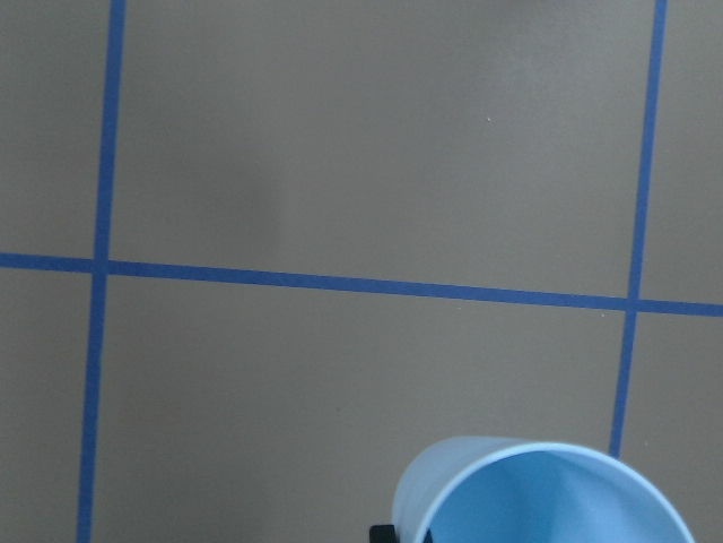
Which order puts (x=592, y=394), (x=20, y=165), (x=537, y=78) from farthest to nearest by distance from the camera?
(x=592, y=394)
(x=537, y=78)
(x=20, y=165)

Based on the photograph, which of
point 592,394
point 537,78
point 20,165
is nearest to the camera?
point 20,165

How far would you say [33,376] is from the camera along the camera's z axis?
0.363 meters

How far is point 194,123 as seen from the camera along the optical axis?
0.364 m

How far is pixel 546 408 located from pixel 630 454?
0.086 m

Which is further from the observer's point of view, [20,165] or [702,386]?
[702,386]

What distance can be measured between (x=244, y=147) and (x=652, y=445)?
400 mm

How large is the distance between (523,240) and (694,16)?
0.221m

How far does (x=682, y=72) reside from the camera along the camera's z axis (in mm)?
409

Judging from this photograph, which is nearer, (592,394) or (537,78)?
(537,78)

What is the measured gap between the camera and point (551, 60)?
394 mm

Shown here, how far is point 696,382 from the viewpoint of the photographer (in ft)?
1.415

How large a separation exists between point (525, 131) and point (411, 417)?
234mm

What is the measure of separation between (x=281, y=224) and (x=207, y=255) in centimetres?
5.7

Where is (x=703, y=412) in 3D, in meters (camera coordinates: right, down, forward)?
(0.284, 0.115, 0.434)

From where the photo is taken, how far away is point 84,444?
0.371 metres

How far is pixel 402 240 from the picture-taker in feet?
1.279

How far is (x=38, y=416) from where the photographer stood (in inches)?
14.39

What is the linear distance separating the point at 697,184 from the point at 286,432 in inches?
14.81

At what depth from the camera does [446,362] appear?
402 mm

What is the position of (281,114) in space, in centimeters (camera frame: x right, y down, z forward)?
(-5.6, -11.2, 37.1)

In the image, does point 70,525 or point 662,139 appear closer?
point 70,525

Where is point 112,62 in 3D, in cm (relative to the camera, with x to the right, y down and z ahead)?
(-16.9, -14.3, 35.4)
